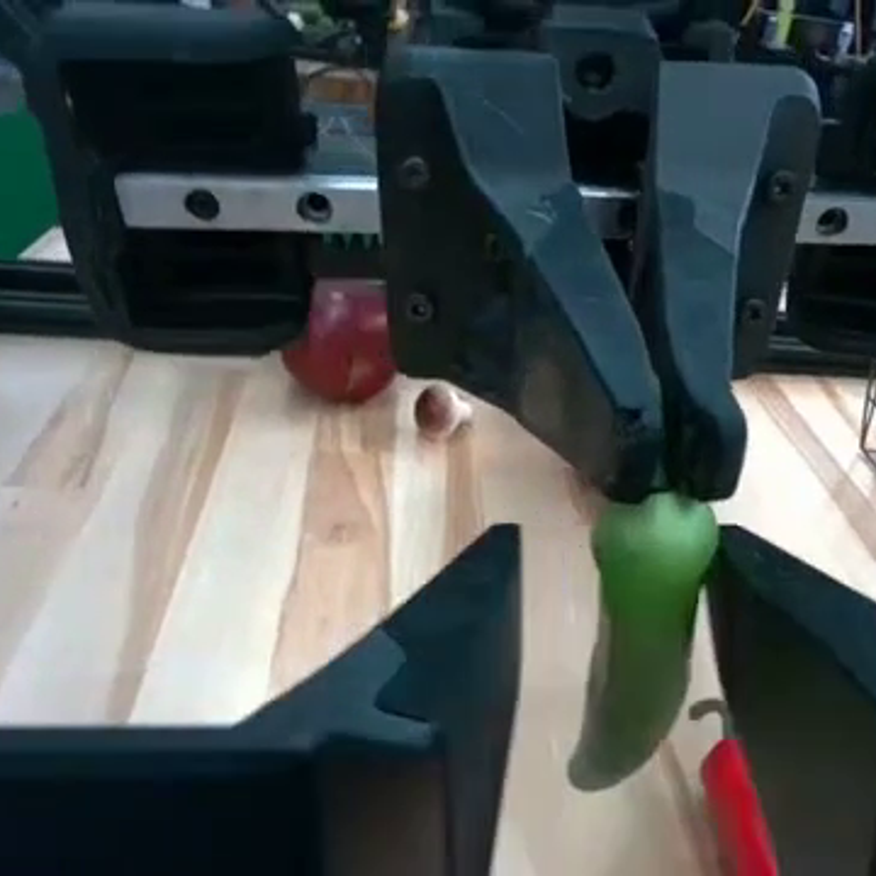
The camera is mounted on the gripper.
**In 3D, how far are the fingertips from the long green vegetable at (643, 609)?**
approximately 1.4 centimetres

